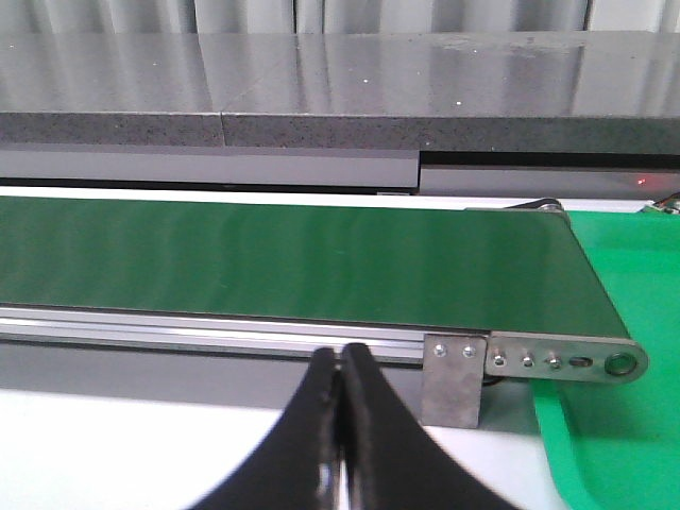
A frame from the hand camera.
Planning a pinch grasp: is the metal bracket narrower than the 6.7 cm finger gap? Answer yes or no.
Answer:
yes
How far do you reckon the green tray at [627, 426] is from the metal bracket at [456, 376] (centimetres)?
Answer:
10.8 cm
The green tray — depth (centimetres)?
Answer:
30.8 cm
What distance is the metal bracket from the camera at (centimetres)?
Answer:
29.6 cm
